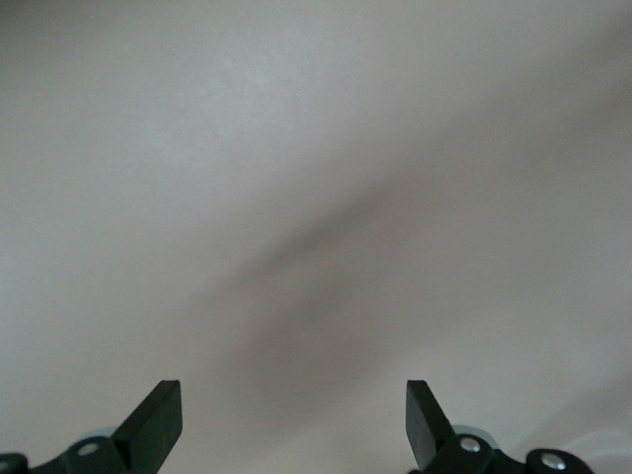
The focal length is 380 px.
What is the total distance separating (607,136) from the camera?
533mm

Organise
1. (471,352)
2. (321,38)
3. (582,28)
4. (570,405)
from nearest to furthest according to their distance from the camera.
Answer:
(321,38) → (582,28) → (471,352) → (570,405)

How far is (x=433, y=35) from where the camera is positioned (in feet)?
1.539

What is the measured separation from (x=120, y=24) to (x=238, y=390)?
1.645 ft

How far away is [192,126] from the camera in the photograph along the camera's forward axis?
1.525 ft

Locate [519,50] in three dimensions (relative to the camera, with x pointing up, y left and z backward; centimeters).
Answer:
(24.5, -25.8, -48.7)

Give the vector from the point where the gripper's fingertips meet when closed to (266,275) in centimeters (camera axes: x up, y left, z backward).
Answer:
(1.6, 6.3, -36.4)

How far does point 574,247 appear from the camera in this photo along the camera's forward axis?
1.887ft

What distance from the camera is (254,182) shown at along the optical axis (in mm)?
492

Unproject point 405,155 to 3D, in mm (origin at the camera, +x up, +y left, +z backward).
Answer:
(114, -114, -506)

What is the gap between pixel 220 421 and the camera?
584 mm

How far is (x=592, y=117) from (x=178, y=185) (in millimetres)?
565

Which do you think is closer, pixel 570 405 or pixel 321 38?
pixel 321 38

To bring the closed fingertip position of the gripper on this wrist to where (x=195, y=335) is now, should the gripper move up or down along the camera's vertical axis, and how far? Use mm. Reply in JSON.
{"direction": "down", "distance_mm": 71}

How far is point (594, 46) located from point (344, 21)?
334 millimetres

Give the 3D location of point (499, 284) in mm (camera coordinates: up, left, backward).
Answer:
(-66, -273, -577)

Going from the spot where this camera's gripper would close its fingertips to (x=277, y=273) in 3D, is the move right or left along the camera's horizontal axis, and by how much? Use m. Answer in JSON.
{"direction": "left", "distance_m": 0.046}

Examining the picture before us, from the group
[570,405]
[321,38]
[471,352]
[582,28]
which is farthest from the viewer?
[570,405]

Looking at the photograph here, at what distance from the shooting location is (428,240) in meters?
0.543

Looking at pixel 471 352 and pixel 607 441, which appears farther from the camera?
pixel 607 441

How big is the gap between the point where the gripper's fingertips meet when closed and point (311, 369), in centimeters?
43.5

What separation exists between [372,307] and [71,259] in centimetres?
41.2

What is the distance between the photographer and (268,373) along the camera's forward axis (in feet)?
1.875

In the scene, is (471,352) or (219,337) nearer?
(219,337)

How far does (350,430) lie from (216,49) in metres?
0.583

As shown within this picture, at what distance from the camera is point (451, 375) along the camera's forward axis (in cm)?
61.2

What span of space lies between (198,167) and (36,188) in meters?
0.198
